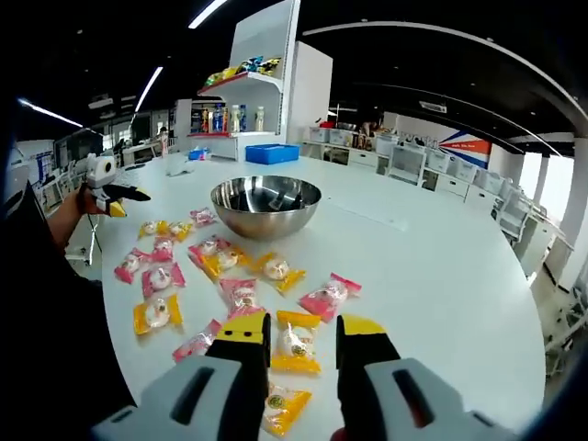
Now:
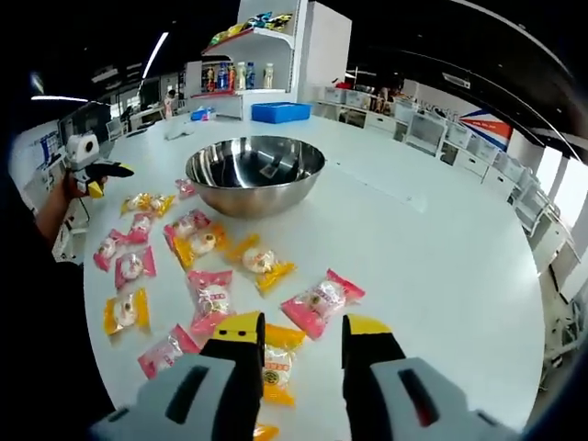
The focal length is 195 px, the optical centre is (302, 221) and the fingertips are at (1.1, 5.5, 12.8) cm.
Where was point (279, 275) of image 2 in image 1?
[294, 279]
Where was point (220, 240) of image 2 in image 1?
[241, 257]
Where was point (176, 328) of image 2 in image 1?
[212, 322]
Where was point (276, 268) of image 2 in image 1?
[291, 275]
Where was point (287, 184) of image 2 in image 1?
[293, 210]
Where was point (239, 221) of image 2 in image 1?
[254, 243]
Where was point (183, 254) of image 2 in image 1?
[211, 267]
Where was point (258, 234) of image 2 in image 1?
[272, 252]
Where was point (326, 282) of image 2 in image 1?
[331, 282]
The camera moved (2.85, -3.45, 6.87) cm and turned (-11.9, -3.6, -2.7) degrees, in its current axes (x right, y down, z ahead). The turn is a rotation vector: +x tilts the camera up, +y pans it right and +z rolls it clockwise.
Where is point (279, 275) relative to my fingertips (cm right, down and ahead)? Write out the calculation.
Same point in image 1: (294, 279)
Lens distortion: small
Corrected for the turn = (294, 279) rotated by (11.9, 3.6, 2.7) degrees = (305, 237)
Parallax in y = 237 − 275 = -38 px
Pixels from centre = 237 − 221 = 16 px
Depth = (focal length × move down − pixels from centre × move ahead) ÷ parallax = (195 × (-3.45) − 16 × 6.87) ÷ (-38) = (-672.75 − 109.92) ÷ (-38) = -782.67 ÷ (-38) = 20.6 cm
Right of the camera ≈ -2.5 cm
Down from the camera ≈ 5.9 cm
From the fingertips = (right, down, depth) − fingertips = (-2.5, 5.9, 20.6) − (1.1, 5.5, 12.8) = (-3.6, 0.4, 7.8) cm
Would the fingertips close on that exact spot? no
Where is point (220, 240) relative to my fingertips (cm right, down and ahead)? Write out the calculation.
Same point in image 1: (241, 257)
Lens distortion: too large to triangulate
Depth ≈ 23.4 cm
Right of the camera ≈ -10.6 cm
Down from the camera ≈ 2.4 cm
From the fingertips = (right, down, depth) − fingertips = (-10.6, 2.4, 23.4) − (1.1, 5.5, 12.8) = (-11.7, -3.1, 10.6) cm
Would the fingertips close on that exact spot? no
